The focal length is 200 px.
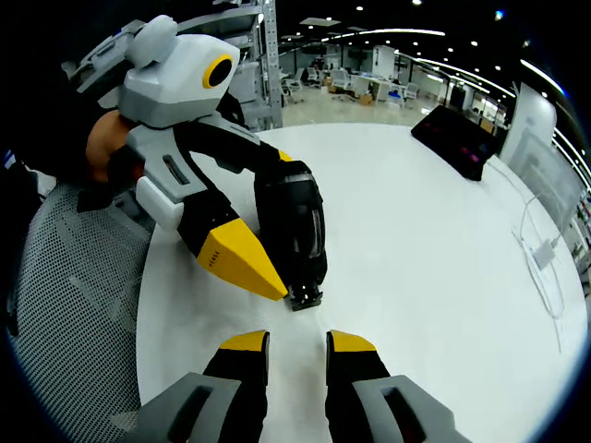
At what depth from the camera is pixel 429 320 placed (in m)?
0.138

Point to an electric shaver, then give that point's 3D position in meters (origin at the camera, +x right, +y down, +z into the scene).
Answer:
(295,222), at (-0.001, -0.008, 0.129)

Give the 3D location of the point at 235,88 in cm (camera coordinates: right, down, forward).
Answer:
(-34.1, -82.4, 83.1)

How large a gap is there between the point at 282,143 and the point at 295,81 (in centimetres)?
464.1

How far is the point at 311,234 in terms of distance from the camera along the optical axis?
131 millimetres

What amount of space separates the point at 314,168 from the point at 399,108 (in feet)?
13.652

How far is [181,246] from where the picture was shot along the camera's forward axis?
0.202m

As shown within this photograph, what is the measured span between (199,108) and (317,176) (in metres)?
0.193

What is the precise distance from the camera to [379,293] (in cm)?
16.1

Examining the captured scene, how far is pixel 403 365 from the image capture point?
0.384 ft

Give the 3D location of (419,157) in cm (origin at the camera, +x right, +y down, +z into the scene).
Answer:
(25.7, -16.3, 32.8)

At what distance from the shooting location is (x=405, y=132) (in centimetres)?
42.6

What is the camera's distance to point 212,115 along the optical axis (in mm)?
138

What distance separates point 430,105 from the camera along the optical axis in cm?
318.7

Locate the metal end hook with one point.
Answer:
(304, 297)

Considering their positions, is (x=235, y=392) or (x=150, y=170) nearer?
(x=235, y=392)

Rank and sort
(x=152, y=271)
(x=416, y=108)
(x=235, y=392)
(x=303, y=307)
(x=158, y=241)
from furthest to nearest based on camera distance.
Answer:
(x=416, y=108) → (x=158, y=241) → (x=152, y=271) → (x=303, y=307) → (x=235, y=392)

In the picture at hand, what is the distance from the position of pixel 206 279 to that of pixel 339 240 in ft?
0.462

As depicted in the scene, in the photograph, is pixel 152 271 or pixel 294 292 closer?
pixel 294 292
